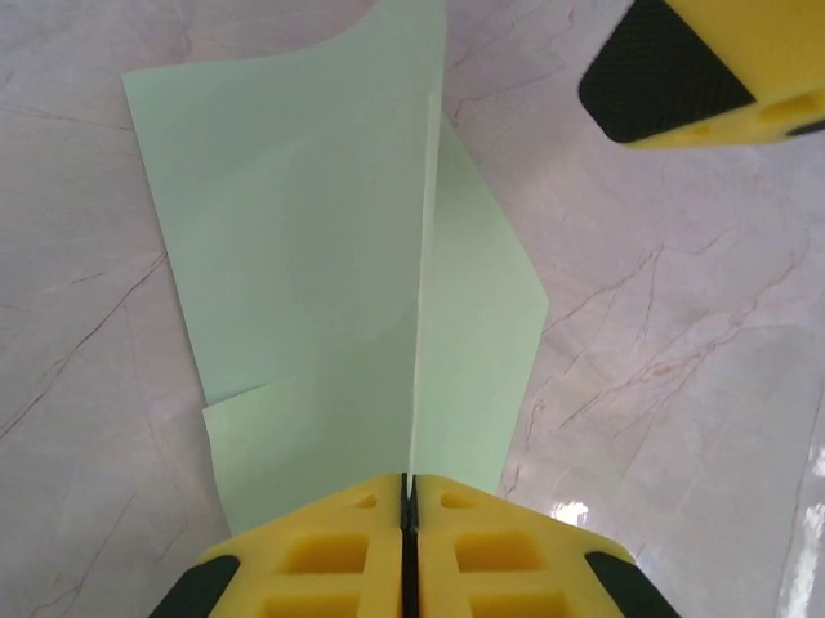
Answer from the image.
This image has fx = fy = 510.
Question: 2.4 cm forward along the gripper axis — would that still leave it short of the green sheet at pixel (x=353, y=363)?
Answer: Yes.

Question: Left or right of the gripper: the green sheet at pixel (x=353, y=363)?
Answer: Left.

